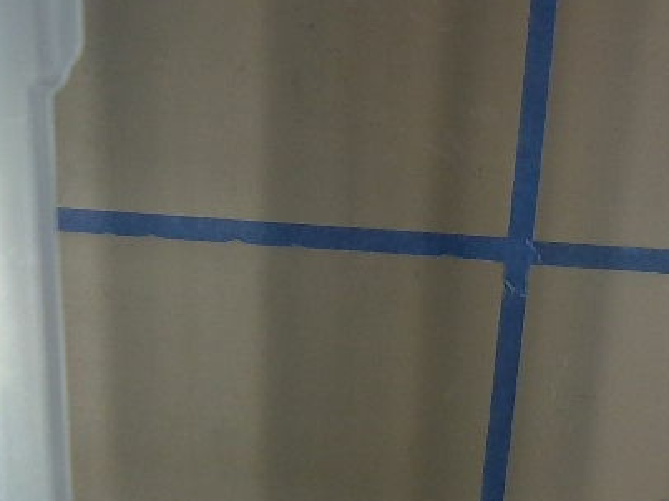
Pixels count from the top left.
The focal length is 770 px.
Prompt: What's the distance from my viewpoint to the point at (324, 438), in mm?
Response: 340 mm

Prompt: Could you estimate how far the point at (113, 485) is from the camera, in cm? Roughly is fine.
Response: 36 cm

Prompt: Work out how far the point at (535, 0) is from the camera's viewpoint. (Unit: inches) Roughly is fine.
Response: 11 in

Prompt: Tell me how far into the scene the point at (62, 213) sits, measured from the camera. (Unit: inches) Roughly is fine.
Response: 13 in

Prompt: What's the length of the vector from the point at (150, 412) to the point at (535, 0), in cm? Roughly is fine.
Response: 24 cm

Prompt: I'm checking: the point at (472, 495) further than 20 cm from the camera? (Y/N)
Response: Y

